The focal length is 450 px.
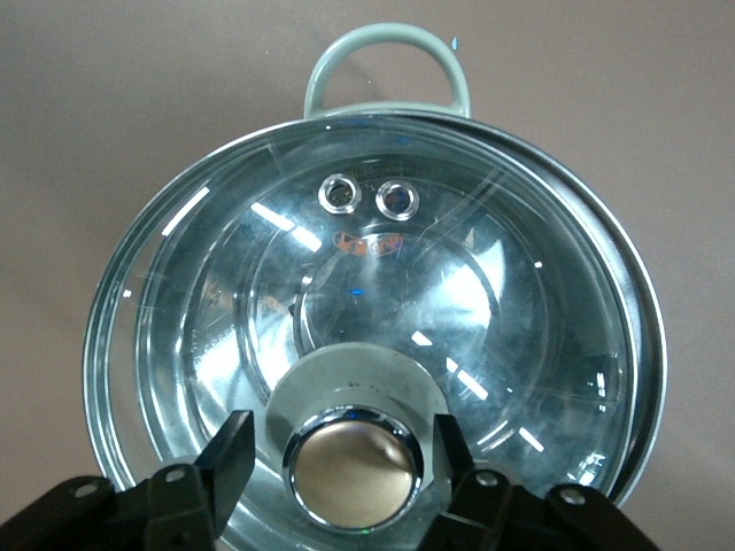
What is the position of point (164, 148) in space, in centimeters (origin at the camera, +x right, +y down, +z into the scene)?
(-15.0, -9.6, 32.1)

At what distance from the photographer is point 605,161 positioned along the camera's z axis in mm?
298

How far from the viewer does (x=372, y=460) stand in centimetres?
13.7

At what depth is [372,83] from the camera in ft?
0.99

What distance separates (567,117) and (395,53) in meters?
0.12

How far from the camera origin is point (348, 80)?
303mm

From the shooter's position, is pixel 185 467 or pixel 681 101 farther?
pixel 681 101

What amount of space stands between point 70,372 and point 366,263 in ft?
0.91

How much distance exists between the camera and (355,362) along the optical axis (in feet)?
0.51

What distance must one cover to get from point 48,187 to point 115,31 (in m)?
0.12

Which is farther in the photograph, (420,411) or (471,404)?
(471,404)

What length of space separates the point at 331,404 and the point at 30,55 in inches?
13.87

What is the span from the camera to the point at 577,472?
0.22 m

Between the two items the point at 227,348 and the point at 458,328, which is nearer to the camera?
the point at 227,348

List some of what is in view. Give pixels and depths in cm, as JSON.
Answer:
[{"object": "tan knob", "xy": [350, 468], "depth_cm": 13.7}, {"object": "pale loop handle", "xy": [384, 57], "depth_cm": 29.9}]

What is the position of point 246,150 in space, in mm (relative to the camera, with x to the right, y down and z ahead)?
(-50, -52, 178)

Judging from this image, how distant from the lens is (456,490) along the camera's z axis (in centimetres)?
11.0

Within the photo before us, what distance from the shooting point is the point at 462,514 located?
9.5 cm
